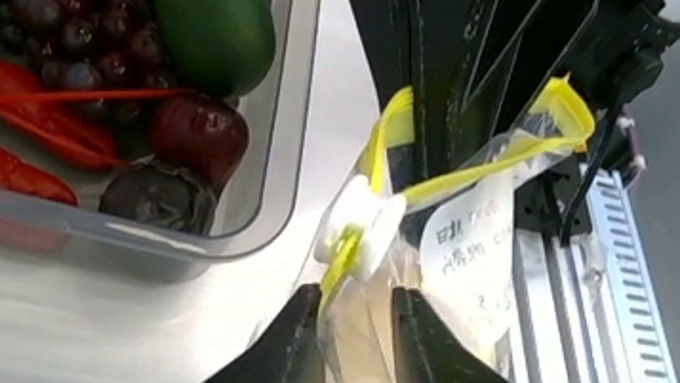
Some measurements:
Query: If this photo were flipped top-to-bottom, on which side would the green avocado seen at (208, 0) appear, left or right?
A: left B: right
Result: A
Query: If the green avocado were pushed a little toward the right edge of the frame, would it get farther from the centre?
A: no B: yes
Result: A
